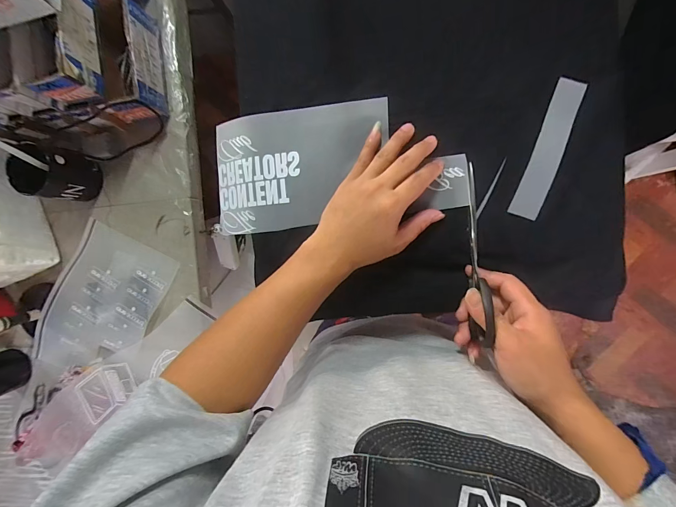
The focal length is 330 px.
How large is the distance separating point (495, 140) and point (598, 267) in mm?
175

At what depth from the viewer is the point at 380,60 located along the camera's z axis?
0.37 metres

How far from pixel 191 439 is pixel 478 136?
0.40 meters

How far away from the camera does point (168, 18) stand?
1.783ft

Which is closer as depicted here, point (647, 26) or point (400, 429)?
point (400, 429)

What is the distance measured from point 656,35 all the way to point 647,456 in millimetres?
482

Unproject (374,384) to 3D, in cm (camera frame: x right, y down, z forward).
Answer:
(3.5, 12.5, 31.2)

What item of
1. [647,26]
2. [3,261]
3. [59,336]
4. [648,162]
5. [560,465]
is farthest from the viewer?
[648,162]

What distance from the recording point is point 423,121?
0.37 meters

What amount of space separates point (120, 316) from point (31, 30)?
1.447ft

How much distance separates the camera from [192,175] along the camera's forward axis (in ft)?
1.86

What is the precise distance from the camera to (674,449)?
4.006ft

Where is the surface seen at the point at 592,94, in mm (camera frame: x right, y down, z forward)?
(257, -161, 335)

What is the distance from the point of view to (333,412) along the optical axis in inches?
10.27

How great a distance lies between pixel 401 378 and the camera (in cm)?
31.3

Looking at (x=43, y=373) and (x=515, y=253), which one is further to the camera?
(x=43, y=373)

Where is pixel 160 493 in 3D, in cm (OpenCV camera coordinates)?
(-11.2, 15.1, 20.3)

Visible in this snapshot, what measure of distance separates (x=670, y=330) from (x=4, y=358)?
1.91 m

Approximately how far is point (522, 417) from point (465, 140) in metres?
0.28

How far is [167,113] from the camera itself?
1.767ft

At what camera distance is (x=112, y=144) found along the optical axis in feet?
1.84

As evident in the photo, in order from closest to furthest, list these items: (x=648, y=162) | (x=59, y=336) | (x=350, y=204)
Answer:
(x=350, y=204) < (x=59, y=336) < (x=648, y=162)

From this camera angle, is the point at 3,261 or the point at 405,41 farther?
the point at 3,261
